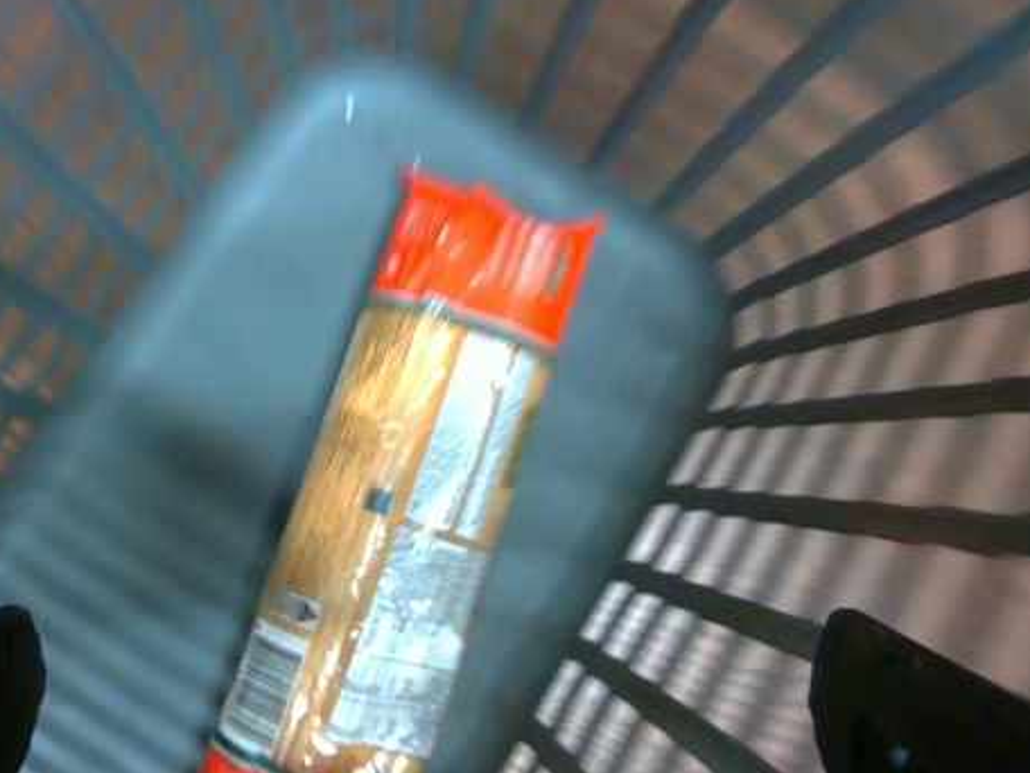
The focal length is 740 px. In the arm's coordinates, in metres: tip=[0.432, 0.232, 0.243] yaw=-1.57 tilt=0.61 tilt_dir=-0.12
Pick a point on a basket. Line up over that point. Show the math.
Basket: at (44, 184)
Spot straight below the gripper: (373, 553)
Gap right in the picture: about -0.102 m
Gap up in the picture: about 0.112 m
Picture right, in the arm's axes = (cos(yaw), sin(yaw)) = (cos(-1.57), sin(-1.57)) = (0.001, -1.000)
Picture up, in the arm's axes = (-sin(yaw), cos(yaw)) = (1.000, 0.001)
Move = gap right * picture right + gap up * picture up = -0.102 * (0.001, -1.000) + 0.112 * (1.000, 0.001) = (0.112, 0.102) m
Goal = tip + move = (0.432, 0.232) + (0.112, 0.102) = (0.544, 0.334) m
Distance to move = sqrt(0.112^2 + 0.102^2) = 0.151 m
Lined up already (within 0.02 m)? 0.151 >= 0.02, so no
